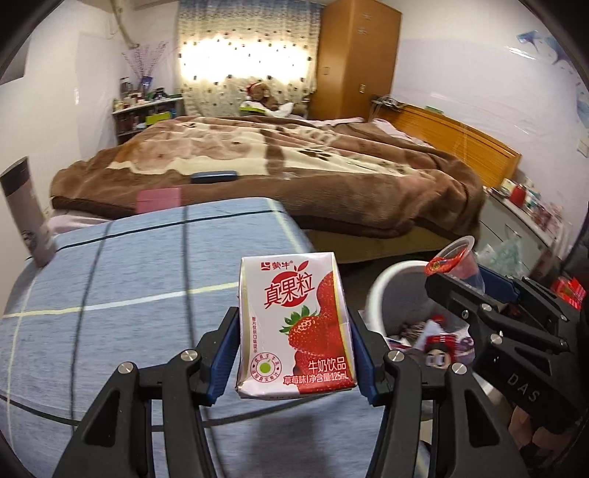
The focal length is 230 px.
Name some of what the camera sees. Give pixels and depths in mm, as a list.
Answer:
- milk carton (294, 327): 93 mm
- blue checked cloth (110, 294): 221 mm

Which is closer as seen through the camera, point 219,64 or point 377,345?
point 377,345

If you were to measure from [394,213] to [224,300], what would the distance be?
610 mm

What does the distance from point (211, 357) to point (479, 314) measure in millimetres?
126

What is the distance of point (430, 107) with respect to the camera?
49.08 inches

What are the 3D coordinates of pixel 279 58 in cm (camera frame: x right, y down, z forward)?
(-12.5, -213.4, 179.4)

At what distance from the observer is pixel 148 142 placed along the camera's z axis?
715mm

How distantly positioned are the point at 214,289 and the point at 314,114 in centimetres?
250.0

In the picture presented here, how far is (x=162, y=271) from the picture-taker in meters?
0.26

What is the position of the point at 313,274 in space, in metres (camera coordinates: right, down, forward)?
(0.010, 0.010, 0.107)

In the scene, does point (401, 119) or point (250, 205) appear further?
point (401, 119)

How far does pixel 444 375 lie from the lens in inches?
2.42

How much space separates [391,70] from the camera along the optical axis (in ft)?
4.84

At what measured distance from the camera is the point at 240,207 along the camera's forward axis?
1.302 ft

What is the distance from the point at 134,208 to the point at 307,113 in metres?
2.45

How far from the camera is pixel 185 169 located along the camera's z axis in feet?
2.11

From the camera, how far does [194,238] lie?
0.32 metres

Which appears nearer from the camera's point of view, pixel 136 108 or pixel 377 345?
pixel 377 345
